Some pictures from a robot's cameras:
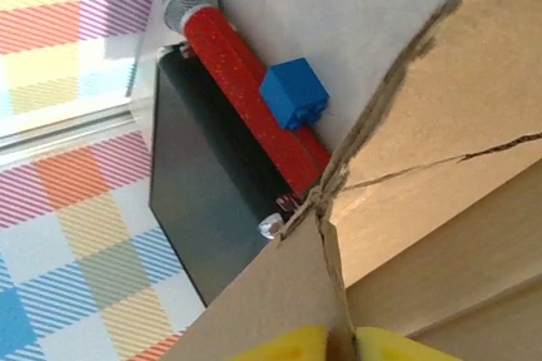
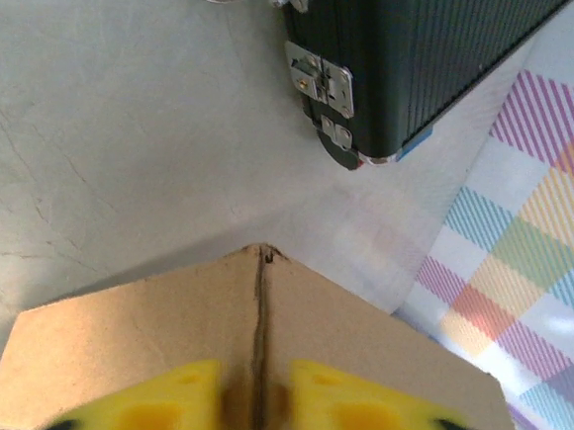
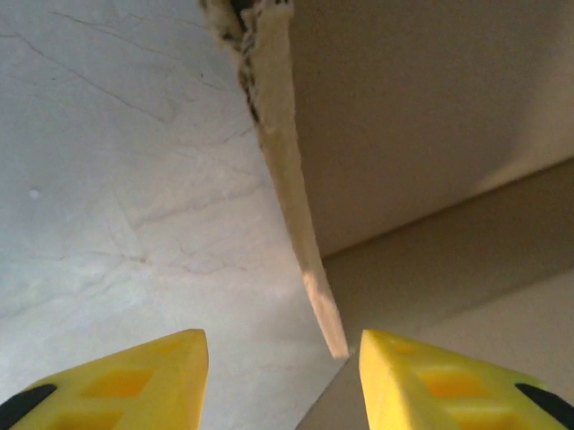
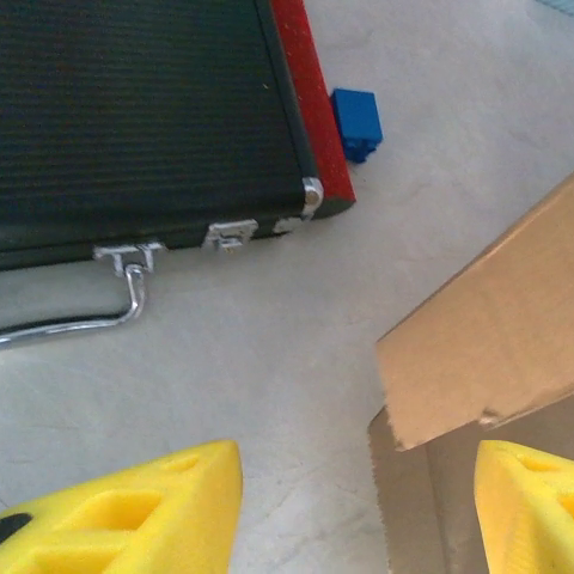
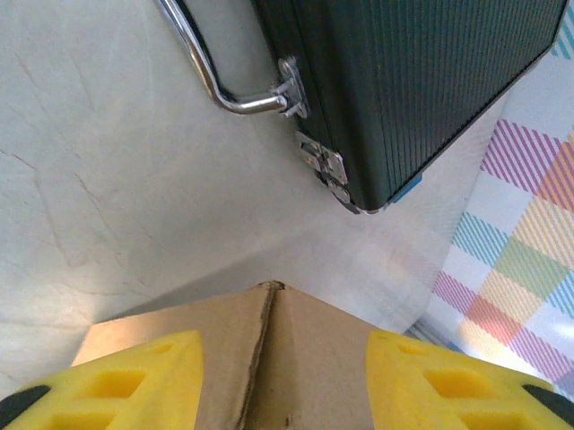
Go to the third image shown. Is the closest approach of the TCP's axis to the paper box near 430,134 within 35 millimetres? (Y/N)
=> N
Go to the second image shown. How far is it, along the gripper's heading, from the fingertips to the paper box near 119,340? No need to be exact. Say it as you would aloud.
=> Forty-one millimetres
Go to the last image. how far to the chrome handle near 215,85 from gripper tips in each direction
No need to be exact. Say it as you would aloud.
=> Left: thirty-three millimetres; up: fifty-four millimetres; forward: one hundred sixteen millimetres
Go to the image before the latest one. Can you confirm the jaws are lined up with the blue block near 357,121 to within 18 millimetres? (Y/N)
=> N
